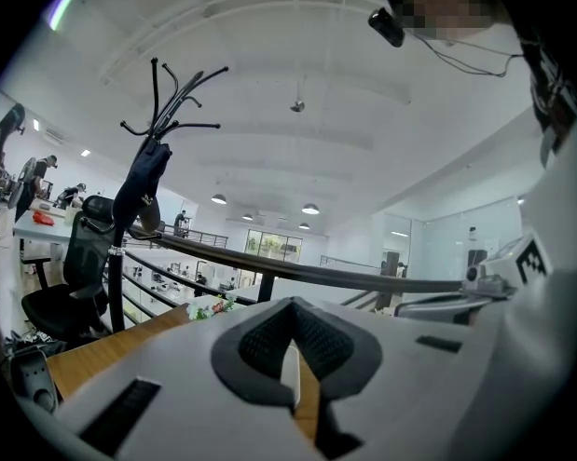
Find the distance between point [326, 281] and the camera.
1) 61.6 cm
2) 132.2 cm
1
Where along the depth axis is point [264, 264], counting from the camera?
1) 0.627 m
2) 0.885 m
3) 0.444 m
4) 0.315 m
1
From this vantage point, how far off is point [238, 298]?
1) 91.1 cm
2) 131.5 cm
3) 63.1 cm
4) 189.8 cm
3
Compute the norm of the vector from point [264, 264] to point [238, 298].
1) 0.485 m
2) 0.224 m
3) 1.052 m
2
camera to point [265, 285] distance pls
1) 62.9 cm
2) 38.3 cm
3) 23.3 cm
1
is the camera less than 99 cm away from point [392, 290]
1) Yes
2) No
1
